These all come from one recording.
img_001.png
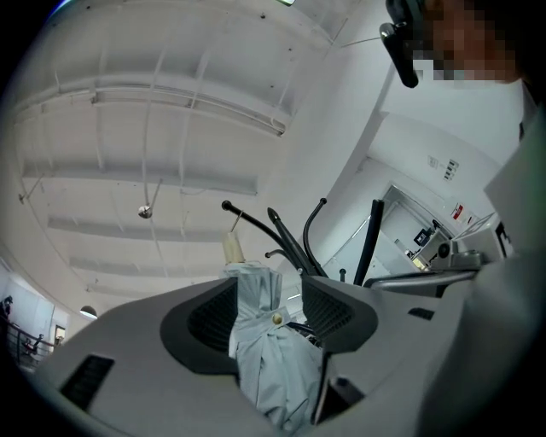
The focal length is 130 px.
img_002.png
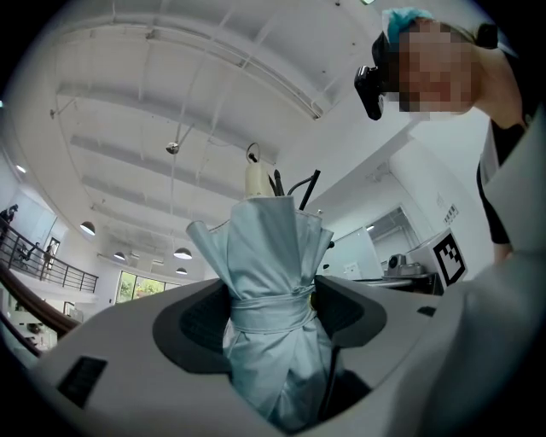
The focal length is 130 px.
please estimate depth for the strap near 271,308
7 cm
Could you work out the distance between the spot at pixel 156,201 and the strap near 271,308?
456 cm
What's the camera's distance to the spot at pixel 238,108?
166 cm
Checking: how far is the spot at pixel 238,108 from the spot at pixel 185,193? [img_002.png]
250 cm
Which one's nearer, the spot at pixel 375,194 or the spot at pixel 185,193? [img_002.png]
the spot at pixel 375,194
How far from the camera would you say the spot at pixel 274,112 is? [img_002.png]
173 cm
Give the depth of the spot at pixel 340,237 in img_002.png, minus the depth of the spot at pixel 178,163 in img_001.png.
139 cm
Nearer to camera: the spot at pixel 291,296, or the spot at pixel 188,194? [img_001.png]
the spot at pixel 188,194
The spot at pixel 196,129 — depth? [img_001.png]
144 cm
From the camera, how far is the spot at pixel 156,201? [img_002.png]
306 cm
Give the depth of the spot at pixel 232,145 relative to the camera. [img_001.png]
179 cm
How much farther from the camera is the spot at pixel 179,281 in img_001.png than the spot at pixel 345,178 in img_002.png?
208 cm
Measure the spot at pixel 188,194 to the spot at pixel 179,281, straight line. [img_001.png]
317 cm
